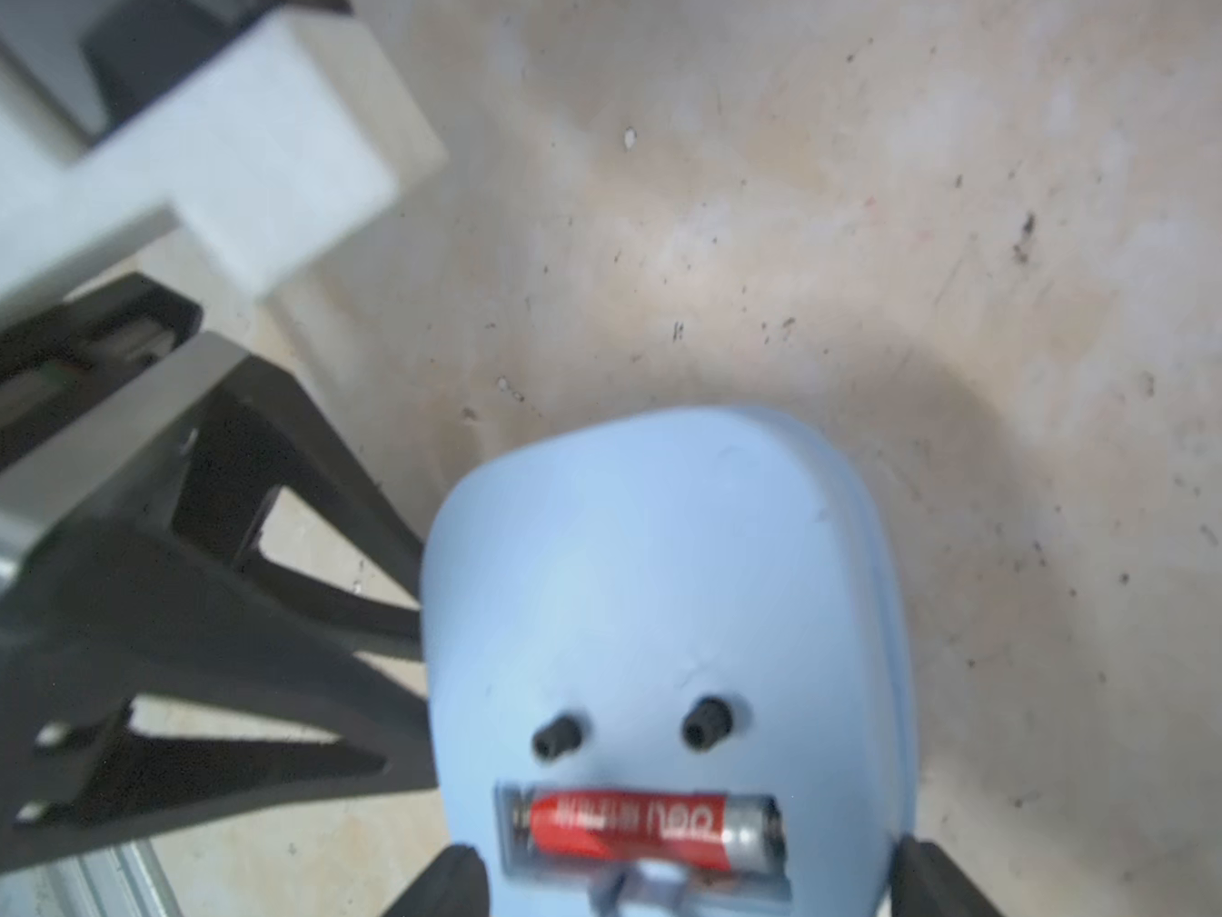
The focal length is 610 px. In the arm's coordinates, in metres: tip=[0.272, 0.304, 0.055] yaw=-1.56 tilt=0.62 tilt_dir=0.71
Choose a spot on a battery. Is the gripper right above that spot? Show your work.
Battery: pixel (652, 827)
Going straight down, the gripper lands at: (696, 852)
Gap right in the image ≈ -0.008 m
Gap up in the image ≈ 0.002 m
Image right, in the arm's axes = (cos(yaw), sin(yaw)) = (cos(-1.56), sin(-1.56)) = (0.011, -1.000)
Image up, in the arm's axes = (-sin(yaw), cos(yaw)) = (1.000, 0.011)
Move = gap right × image right + gap up × image up = -0.008 × (0.011, -1.000) + 0.002 × (1.000, 0.011) = (0.002, 0.008) m
Goal = tip + move = (0.272, 0.304) + (0.002, 0.008) = (0.274, 0.312) m
Distance to move = √(0.002² + 0.008²) = 0.008 m
Lined up (within 0.02 m)? 0.008 < 0.02, so yes
